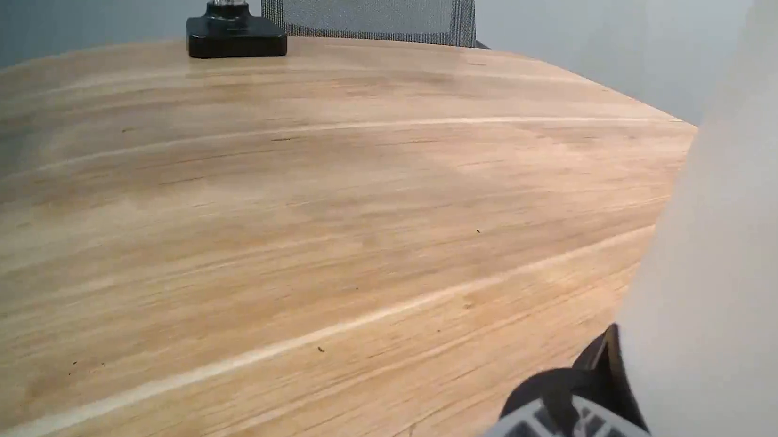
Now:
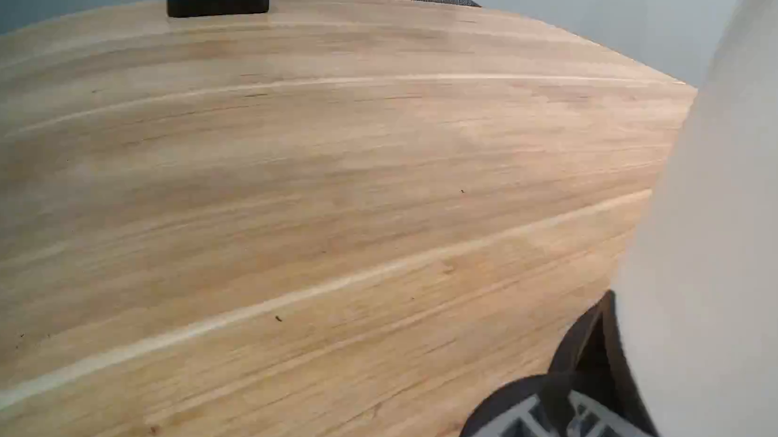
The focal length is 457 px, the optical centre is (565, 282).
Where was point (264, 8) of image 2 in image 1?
[283, 51]
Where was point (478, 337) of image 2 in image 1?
[499, 364]
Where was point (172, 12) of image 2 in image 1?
[194, 53]
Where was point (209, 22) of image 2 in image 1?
[231, 65]
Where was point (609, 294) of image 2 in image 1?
[613, 326]
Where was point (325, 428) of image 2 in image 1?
out of view
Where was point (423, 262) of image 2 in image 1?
[446, 297]
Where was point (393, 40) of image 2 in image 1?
[407, 84]
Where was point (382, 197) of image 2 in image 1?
[406, 237]
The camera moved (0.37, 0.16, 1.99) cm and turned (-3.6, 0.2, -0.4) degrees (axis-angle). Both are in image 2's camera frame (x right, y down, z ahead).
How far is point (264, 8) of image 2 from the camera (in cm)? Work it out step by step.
Match in image 1: (283, 51)
Lens distortion: too large to triangulate
Estimated depth ≈ 39.5 cm
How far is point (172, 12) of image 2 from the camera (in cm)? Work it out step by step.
Match in image 1: (194, 53)
Lens distortion: too large to triangulate
Estimated depth ≈ 33.5 cm
